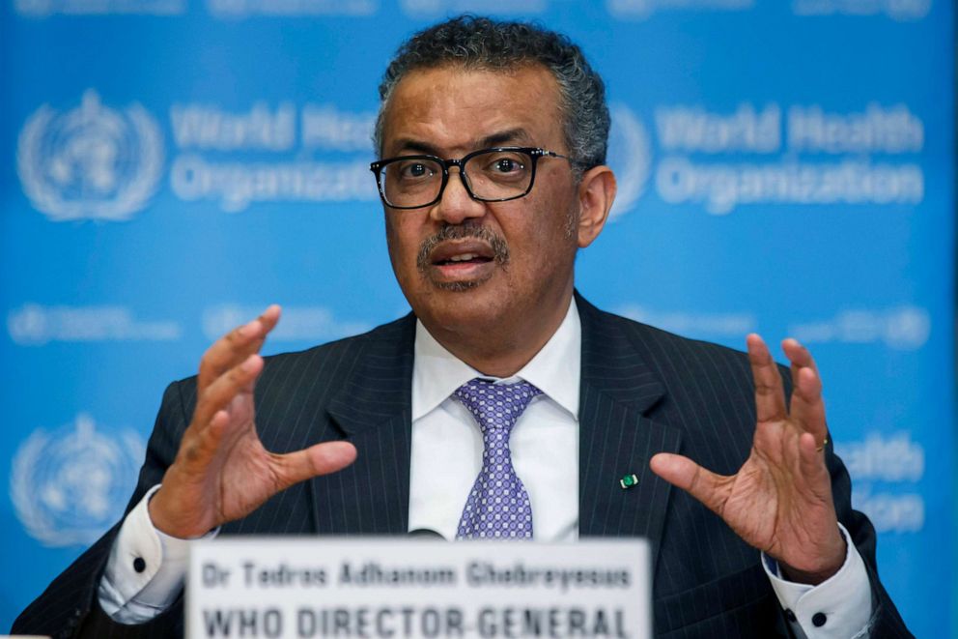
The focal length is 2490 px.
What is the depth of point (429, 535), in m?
4.613
